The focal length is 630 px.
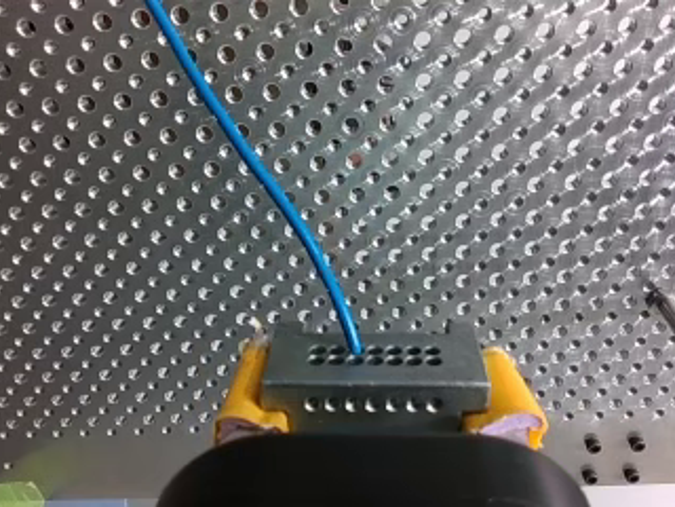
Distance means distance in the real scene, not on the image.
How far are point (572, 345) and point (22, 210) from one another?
0.347 m

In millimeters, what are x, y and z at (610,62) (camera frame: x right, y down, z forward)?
(138, -96, 319)

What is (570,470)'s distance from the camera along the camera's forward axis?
0.446 meters

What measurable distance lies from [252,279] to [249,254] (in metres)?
0.019

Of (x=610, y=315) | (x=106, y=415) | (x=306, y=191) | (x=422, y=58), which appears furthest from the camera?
(x=106, y=415)

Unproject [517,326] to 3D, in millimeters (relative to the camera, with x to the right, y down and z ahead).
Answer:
(114, 46, 394)

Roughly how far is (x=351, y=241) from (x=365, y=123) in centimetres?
7.2

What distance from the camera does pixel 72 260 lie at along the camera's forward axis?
396mm

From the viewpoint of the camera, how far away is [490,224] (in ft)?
1.196

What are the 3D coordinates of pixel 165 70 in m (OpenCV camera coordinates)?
(-0.089, -0.095, 0.339)

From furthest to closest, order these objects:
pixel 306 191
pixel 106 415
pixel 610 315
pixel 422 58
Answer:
pixel 106 415
pixel 610 315
pixel 306 191
pixel 422 58

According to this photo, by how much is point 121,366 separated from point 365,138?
0.750 feet

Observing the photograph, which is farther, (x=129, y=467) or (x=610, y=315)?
(x=129, y=467)

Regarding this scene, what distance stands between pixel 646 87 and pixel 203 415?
0.347m

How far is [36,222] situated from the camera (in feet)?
1.269

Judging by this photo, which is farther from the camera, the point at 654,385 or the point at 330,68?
the point at 654,385

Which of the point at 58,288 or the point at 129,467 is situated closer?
the point at 58,288

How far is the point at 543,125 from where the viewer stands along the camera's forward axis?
33.6 centimetres

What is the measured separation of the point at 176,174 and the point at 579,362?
275mm

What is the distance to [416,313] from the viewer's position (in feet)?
1.298

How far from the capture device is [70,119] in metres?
0.357

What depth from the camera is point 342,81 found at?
334 millimetres

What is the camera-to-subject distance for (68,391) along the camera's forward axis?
448 millimetres
